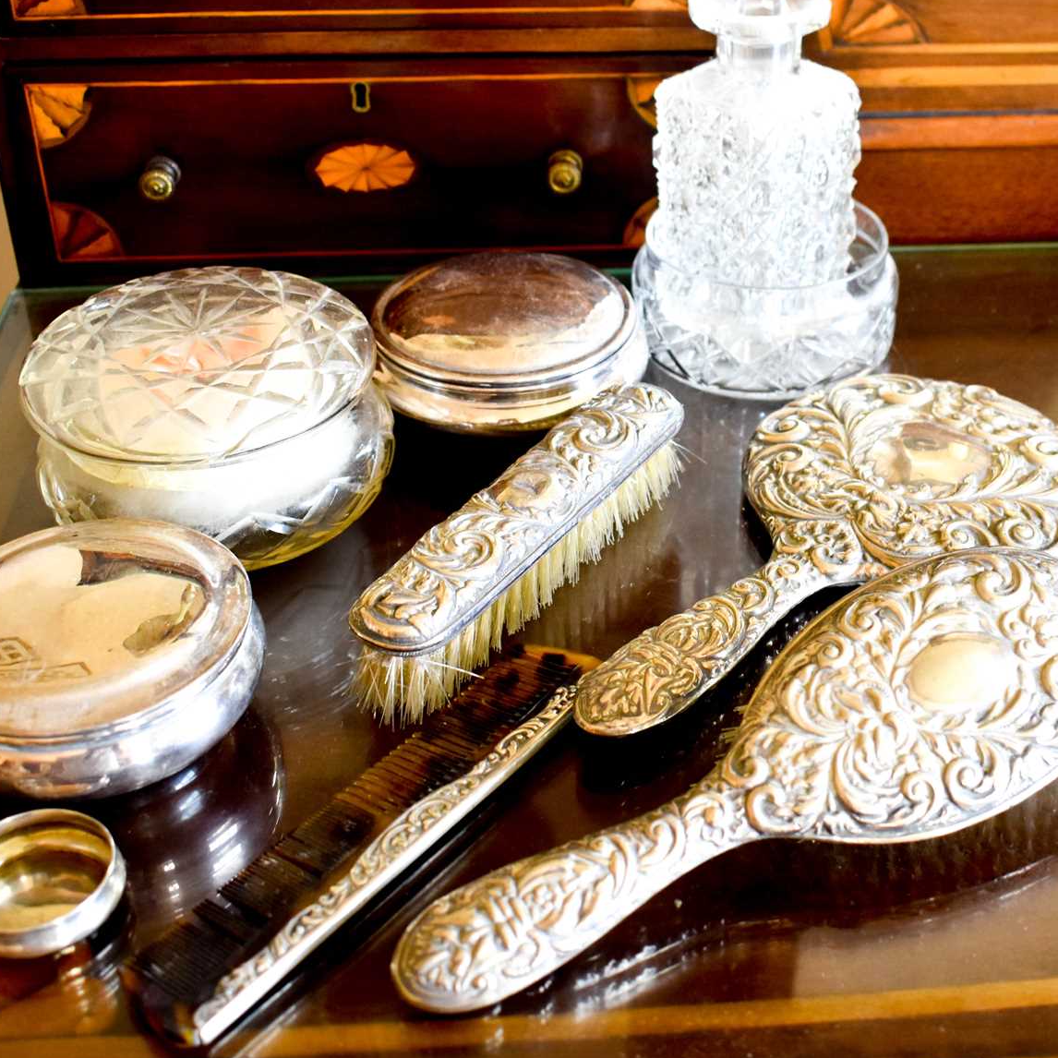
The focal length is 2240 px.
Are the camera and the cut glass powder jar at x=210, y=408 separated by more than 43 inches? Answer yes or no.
No
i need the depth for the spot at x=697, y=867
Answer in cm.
Roughly 60.5 centimetres
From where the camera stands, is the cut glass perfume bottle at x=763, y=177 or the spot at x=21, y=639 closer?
The spot at x=21, y=639
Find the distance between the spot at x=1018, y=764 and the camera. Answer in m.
Roughly 0.607 metres
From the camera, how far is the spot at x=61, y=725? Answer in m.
Roughly 0.601 metres
